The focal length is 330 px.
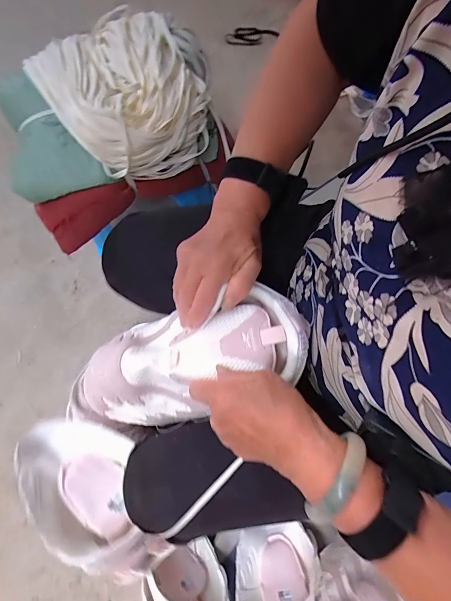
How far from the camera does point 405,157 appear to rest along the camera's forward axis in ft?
0.734

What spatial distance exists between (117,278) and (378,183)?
331mm

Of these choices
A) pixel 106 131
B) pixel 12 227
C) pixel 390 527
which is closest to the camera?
pixel 390 527

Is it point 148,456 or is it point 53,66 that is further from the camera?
point 53,66

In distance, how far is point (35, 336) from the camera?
80.5 cm

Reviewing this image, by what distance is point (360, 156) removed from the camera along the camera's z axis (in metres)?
0.268

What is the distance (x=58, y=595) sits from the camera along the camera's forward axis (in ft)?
2.166

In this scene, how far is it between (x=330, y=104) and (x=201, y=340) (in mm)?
275

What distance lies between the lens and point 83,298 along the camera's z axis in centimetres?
82.4

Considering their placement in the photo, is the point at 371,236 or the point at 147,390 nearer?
the point at 371,236

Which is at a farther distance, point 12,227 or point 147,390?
point 12,227

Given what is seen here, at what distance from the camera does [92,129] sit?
1.506ft

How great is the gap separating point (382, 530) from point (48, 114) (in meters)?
0.665

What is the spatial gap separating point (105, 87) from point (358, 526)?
615 millimetres

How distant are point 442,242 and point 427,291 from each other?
1.21 inches

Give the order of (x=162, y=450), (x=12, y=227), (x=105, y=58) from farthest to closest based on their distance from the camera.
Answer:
(x=12, y=227) > (x=105, y=58) > (x=162, y=450)

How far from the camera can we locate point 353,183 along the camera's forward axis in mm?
271

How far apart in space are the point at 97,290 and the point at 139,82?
0.496m

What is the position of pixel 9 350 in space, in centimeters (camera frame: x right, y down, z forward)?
(-52.5, 12.1, 79.5)

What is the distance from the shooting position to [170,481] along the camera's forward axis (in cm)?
30.8

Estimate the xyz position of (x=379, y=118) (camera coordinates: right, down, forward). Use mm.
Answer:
(112, -133, 239)

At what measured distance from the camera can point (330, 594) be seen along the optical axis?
18.77 inches

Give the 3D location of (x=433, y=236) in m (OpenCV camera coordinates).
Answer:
(0.128, -0.039, 0.201)
